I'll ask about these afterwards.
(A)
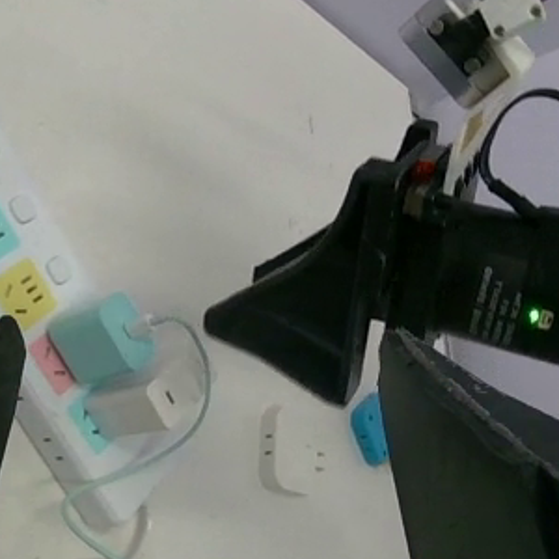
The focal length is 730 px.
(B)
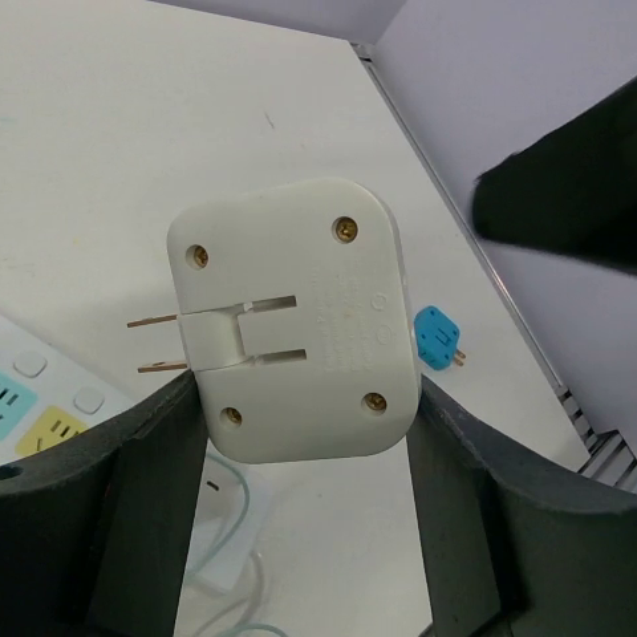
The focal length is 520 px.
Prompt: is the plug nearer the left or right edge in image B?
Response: Right

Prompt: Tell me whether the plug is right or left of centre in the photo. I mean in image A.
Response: Left

